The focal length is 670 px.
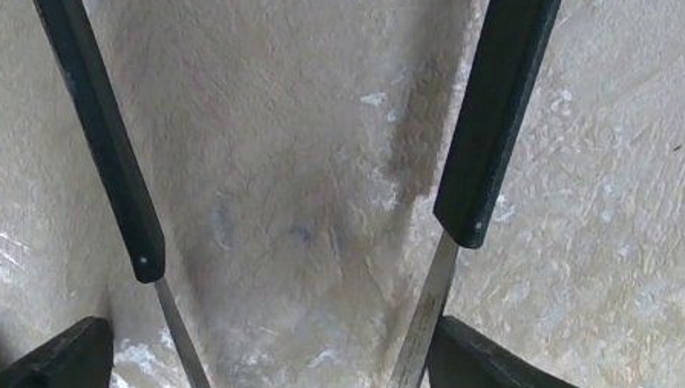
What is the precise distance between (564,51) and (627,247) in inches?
2.02

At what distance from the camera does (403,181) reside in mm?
151

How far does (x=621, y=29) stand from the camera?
0.151m

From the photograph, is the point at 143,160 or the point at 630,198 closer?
the point at 143,160

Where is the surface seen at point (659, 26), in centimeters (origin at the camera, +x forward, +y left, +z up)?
(15.3, -6.7, 3.5)

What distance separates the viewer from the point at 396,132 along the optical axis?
147mm

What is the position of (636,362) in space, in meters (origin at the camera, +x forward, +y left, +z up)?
(0.178, -0.077, -0.044)

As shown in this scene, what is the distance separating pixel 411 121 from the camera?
0.483 feet

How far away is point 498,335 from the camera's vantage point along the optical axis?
0.168 meters

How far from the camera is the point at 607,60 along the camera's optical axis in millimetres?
153

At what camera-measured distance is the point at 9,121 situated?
5.11 inches

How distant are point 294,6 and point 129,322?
0.078 meters

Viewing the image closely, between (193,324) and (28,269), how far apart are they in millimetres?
39

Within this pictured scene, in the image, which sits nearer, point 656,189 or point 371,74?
point 371,74

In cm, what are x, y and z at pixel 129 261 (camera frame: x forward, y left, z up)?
(14.3, 4.7, -1.5)

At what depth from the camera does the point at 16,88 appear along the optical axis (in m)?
0.128

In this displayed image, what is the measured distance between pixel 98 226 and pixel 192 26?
46 millimetres

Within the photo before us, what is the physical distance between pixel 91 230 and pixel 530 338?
0.110 m

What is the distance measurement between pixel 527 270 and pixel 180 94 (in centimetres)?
9.1

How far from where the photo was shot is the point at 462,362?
0.123m
